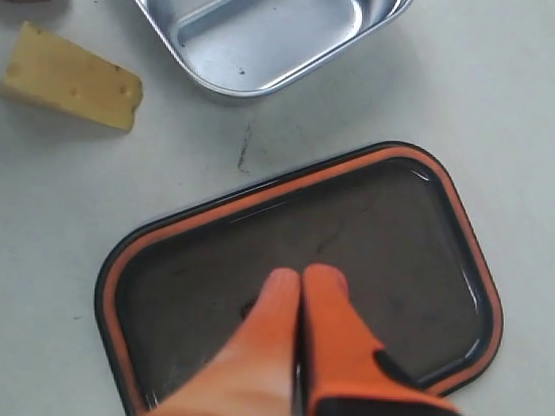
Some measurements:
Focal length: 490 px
### Keeping the yellow cheese where it is, which way must the lid be moved to reach it, right or left?
left

### With the yellow cheese as the fixed target, is the lid moved down or up in the image?
up

### Would the yellow cheese be too wide for fingers opened to 6 centimetres? Return a boolean.
false

